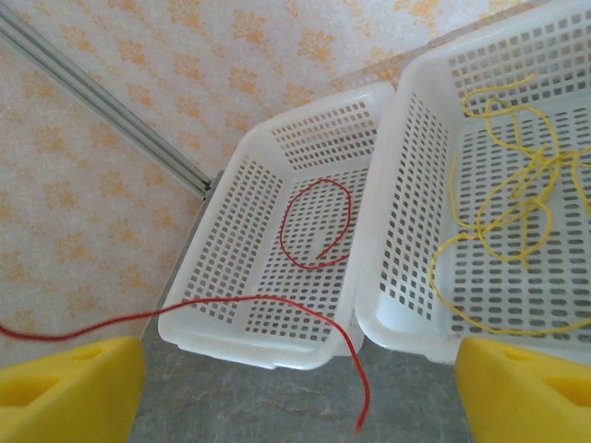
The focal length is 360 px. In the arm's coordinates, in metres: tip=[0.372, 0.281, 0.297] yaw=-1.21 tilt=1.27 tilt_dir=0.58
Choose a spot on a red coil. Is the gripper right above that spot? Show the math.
Red coil: pixel (319, 221)
Spot straight below the gripper: below the picture
Error right in the picture: about -0.145 m
Error up in the picture: about 0.310 m
Picture right, in the arm's axes = (cos(yaw), sin(yaw)) = (cos(-1.21), sin(-1.21)) = (0.353, -0.936)
Picture up, in the arm's axes = (-sin(yaw), cos(yaw)) = (0.936, 0.353)
Move = error right * picture right + error up * picture up = -0.145 * (0.353, -0.936) + 0.310 * (0.936, 0.353) = (0.239, 0.245) m
New position = tip + move = (0.372, 0.281) + (0.239, 0.245) = (0.611, 0.526) m
Distance to move = sqrt(0.239^2 + 0.245^2) = 0.342 m
Lined up (within 0.02 m)? 0.342 >= 0.02, so no
